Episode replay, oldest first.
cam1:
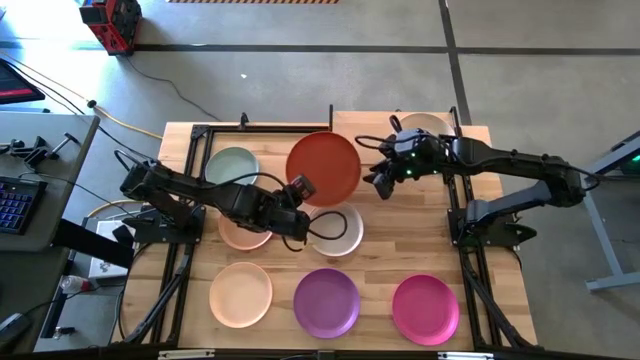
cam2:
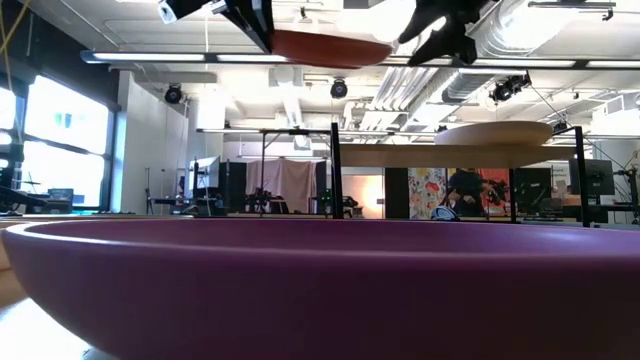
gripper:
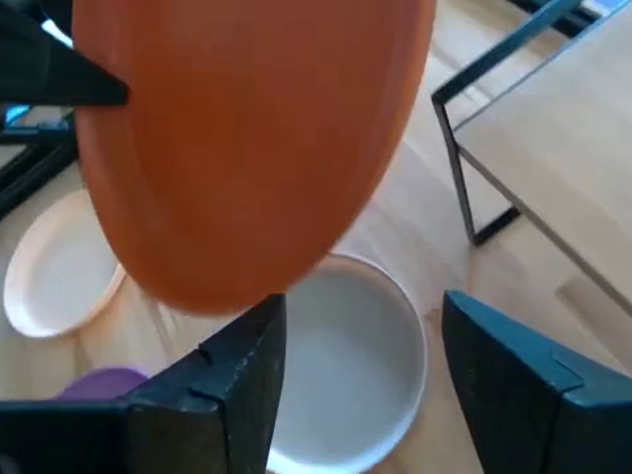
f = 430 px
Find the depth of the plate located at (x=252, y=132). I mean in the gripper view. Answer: Approximately 17.6 cm.
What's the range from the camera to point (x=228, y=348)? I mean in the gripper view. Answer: Approximately 7.4 cm.
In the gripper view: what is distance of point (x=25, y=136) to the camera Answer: Approximately 56.0 cm.
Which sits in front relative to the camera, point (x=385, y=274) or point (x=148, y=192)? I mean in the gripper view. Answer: Point (x=148, y=192).
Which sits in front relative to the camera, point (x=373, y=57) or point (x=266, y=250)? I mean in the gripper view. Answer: Point (x=373, y=57).
